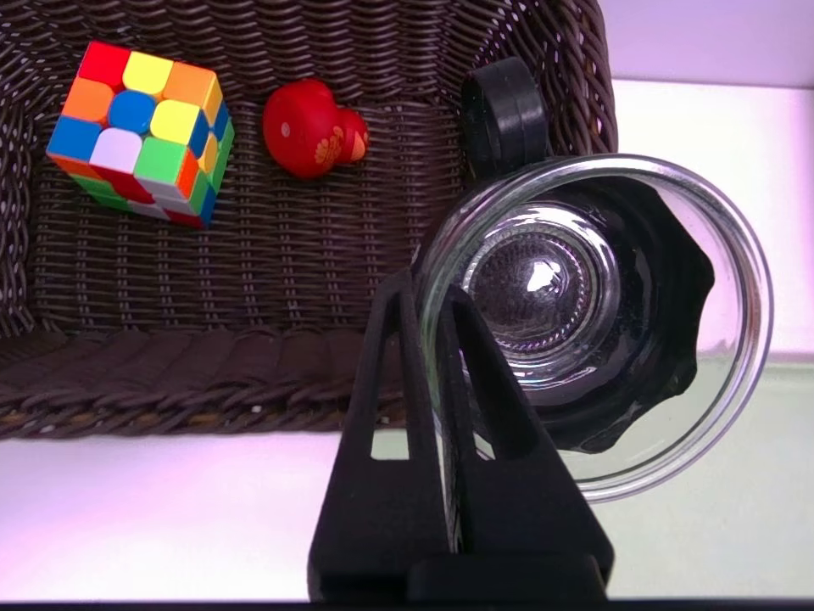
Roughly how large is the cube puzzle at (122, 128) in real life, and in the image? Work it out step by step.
Physical size ≈ 7.4 cm
Edge pixels: (61, 113), (228, 155)
Size in the image = √((228 - 61)² + (155 - 113)²) = 172 px
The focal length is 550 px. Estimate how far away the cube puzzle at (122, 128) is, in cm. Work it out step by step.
Depth = focal length × physical size / size in the image = 550 × 7.4 / 172 = 23.7 cm
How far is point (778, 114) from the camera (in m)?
0.330
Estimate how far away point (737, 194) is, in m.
0.318
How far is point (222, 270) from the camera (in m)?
0.281
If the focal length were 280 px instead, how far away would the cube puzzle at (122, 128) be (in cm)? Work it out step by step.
Depth = focal length × physical size / size in the image = 280 × 7.4 / 172 = 12.0 cm
